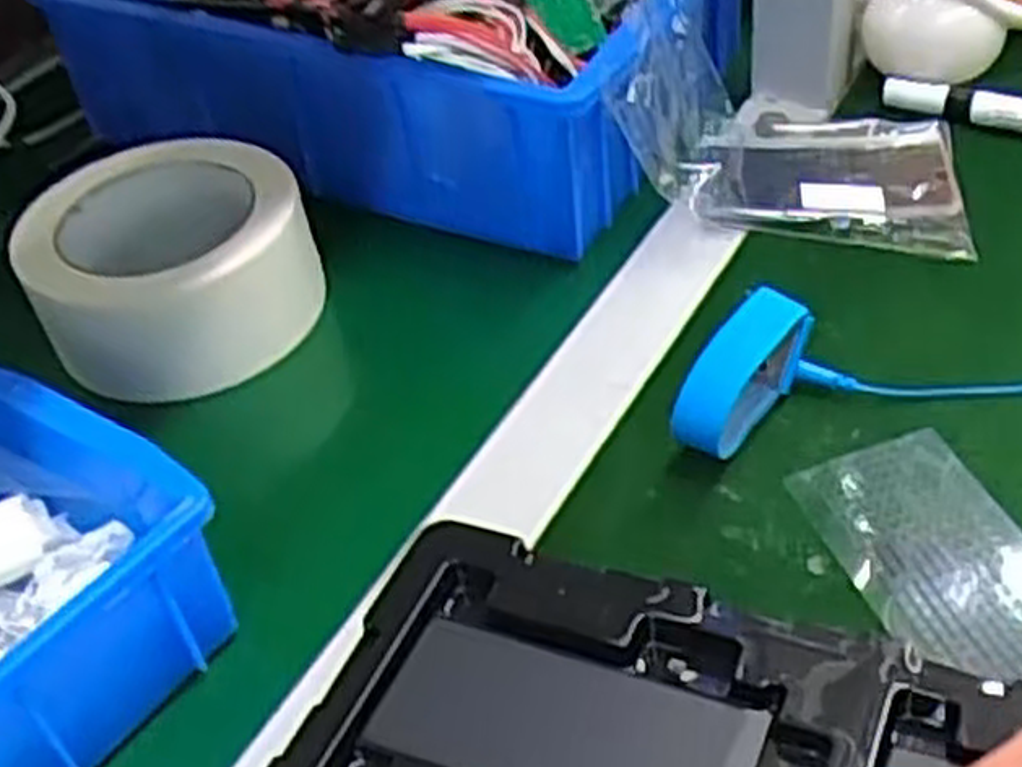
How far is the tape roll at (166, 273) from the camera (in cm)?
50.1
